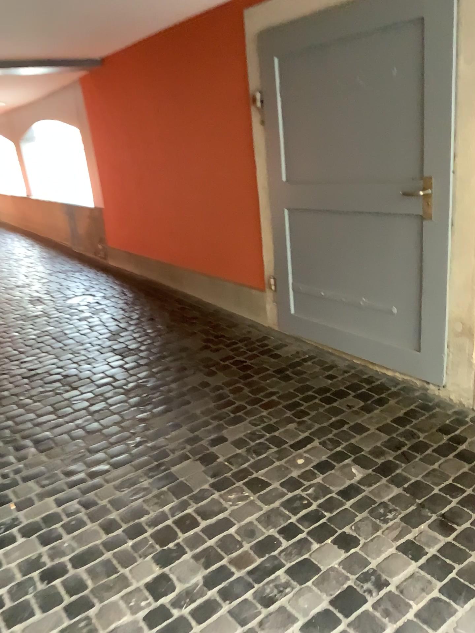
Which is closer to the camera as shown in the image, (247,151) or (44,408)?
(44,408)

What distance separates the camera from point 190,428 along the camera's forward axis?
8.59 ft

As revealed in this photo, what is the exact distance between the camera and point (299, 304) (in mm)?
3449

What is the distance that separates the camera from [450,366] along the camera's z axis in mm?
2635

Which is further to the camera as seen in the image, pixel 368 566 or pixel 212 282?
pixel 212 282

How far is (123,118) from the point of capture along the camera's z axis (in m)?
4.90

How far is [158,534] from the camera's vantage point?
194cm

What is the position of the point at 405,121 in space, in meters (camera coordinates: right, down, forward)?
(0.77, -0.90, 2.45)

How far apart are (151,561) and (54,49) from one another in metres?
3.93

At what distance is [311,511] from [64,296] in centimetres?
359

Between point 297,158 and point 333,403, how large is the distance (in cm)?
144

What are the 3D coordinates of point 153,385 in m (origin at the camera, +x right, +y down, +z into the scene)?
(-0.49, 0.41, 3.07)

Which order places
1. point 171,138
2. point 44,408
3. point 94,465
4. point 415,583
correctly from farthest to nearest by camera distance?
point 171,138, point 44,408, point 94,465, point 415,583

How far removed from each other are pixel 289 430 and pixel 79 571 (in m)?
1.11

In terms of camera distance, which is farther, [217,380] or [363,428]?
[217,380]

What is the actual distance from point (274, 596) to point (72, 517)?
0.88 metres

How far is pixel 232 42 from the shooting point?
3.34 meters

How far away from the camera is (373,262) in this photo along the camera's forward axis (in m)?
2.84

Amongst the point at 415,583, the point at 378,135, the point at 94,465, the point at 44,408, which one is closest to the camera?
the point at 415,583

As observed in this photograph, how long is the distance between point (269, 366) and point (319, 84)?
5.25ft

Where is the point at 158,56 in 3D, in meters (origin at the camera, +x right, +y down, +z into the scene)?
(-0.62, -1.99, 4.08)

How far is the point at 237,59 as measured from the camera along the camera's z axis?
10.9 ft

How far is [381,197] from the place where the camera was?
2680mm
